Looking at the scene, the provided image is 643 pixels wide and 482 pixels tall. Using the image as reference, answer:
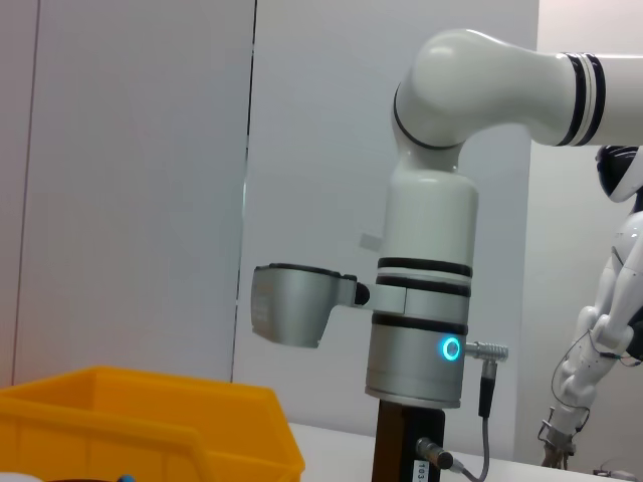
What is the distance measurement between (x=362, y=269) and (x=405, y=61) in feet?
0.98

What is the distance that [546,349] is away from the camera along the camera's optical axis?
253.0 cm

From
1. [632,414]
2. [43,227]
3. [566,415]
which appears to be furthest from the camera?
[632,414]

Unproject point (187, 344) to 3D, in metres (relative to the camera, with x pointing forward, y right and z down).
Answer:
(0.821, -0.171, 0.136)

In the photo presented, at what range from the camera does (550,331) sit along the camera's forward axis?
2.53 metres

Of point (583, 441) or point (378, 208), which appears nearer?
point (378, 208)

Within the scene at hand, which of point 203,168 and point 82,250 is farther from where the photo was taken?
point 203,168

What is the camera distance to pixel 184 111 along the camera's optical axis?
774mm

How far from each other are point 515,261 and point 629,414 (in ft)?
5.81

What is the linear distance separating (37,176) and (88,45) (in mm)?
147

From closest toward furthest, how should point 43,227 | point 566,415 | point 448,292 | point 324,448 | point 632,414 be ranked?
point 448,292
point 43,227
point 324,448
point 566,415
point 632,414

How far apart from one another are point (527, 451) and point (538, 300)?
62.5 centimetres

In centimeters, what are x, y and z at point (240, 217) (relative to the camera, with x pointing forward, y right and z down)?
(92.7, -11.3, -4.0)

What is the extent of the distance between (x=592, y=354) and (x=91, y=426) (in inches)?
67.00

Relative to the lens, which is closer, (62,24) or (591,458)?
(62,24)

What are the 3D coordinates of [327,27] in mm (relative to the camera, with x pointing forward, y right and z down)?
(895, 18, -315)

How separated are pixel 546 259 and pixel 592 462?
79.2 cm

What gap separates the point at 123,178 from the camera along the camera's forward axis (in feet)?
2.21

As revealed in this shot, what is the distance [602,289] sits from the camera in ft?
6.86

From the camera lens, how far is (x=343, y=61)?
887mm

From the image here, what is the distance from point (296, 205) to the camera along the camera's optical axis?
0.90 metres

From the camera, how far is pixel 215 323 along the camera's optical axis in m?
0.89

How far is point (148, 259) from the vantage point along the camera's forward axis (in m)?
0.73
